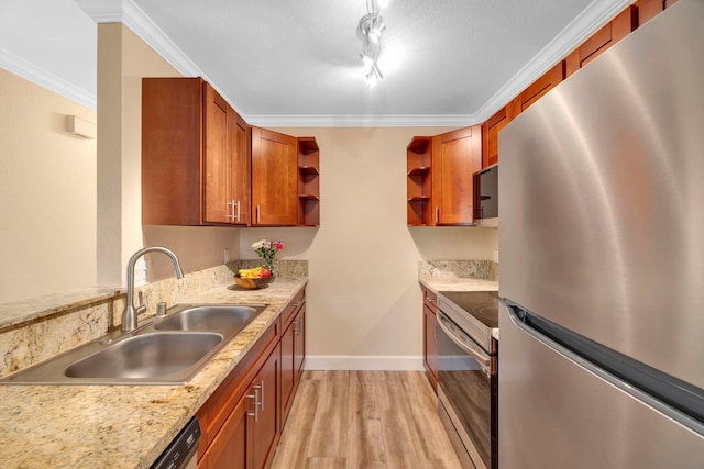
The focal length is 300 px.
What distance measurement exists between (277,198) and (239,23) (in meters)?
1.25

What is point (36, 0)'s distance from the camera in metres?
1.58

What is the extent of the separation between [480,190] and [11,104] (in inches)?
134

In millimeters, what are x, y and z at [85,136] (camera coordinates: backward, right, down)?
(-2557, -2269, -833)

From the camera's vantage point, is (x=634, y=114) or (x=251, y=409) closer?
(x=634, y=114)

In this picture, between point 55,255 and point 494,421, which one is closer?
point 494,421

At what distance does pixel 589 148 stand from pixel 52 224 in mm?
3371

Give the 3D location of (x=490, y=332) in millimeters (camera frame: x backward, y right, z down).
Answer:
(-1355, 622, 441)

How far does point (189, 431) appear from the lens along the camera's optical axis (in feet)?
2.55

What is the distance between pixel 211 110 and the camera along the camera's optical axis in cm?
170

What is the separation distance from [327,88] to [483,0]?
1257 mm

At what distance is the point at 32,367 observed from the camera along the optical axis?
1.04 meters

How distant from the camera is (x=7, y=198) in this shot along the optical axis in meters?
2.11

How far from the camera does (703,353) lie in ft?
1.39

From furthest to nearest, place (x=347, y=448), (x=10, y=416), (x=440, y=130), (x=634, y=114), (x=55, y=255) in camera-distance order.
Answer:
(x=440, y=130) > (x=55, y=255) > (x=347, y=448) > (x=10, y=416) > (x=634, y=114)

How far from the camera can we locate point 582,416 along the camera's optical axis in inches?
25.3

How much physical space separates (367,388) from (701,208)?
2.68 m

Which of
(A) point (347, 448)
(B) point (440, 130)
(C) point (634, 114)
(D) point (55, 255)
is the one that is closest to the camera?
(C) point (634, 114)

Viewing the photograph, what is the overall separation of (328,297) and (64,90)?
2.80 meters

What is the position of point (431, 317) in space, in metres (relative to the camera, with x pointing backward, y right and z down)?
(-2.63, 0.70, 0.73)

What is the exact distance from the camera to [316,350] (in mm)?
3066

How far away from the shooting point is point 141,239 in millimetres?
1646

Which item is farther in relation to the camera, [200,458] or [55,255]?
[55,255]
